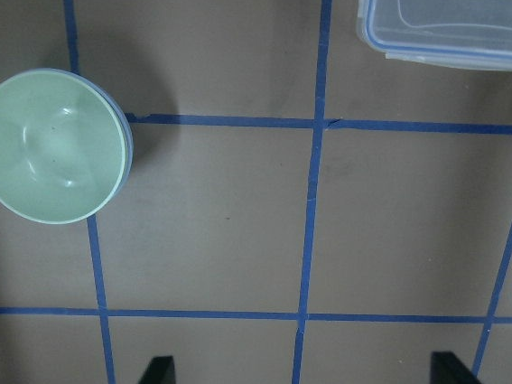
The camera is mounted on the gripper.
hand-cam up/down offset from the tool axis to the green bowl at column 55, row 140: Up: 0.100 m
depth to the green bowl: 0.425 m
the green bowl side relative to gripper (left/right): Left
